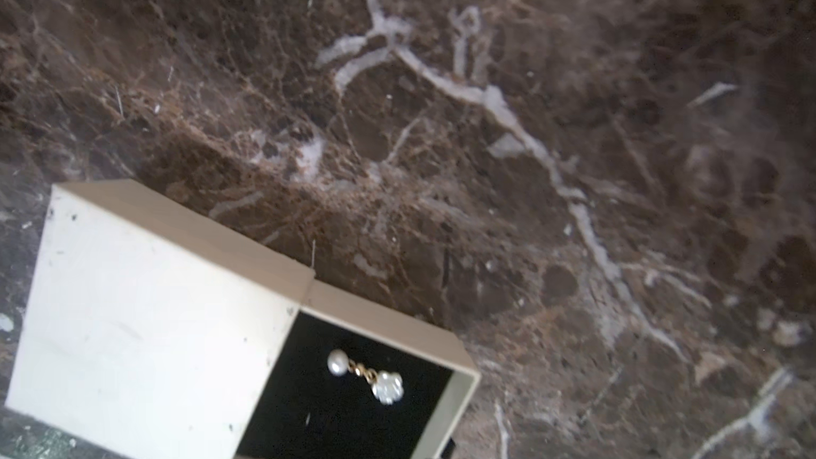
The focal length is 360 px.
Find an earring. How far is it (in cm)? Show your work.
Position in the image: (384, 380)
Edges: (326, 362), (403, 393)
Size in the image = sqrt((403 - 326)**2 + (393 - 362)**2) = 83 px
Real size ~ 3.3 cm
Distance from the camera = focal length * real size / size in the image = 360 * 3.3 / 83 = 14.3 cm
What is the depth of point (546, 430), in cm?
17.4
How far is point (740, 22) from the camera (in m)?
0.127
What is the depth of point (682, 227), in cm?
14.8
